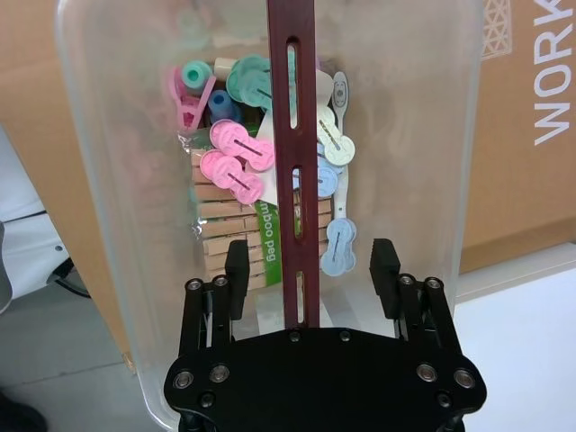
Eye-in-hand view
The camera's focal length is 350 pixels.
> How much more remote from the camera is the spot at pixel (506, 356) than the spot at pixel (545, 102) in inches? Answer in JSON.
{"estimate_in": 2.1}
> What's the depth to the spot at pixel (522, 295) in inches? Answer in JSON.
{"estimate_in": 14.8}
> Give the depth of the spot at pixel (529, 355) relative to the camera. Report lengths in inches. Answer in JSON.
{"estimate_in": 15.9}
